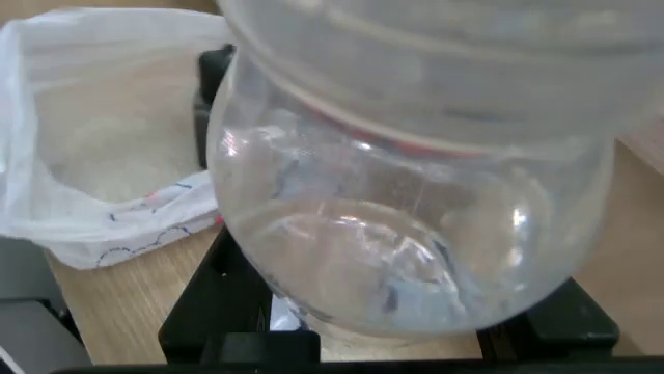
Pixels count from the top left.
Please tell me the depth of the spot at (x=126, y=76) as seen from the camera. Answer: Estimated at 37.1 cm.
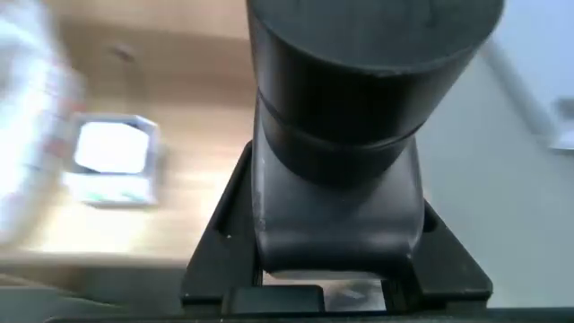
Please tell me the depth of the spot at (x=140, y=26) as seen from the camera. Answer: Estimated at 54.4 cm.
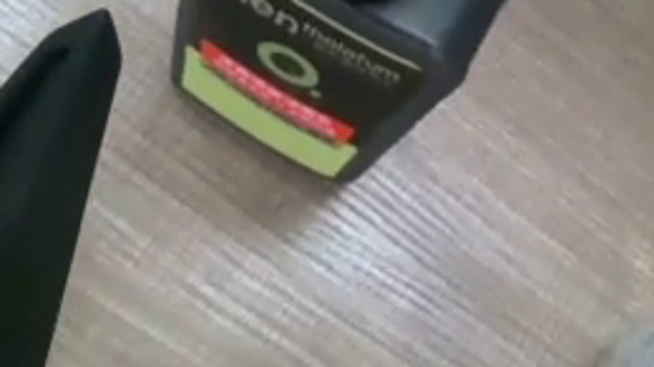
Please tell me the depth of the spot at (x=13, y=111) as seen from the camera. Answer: Estimated at 10.0 cm.
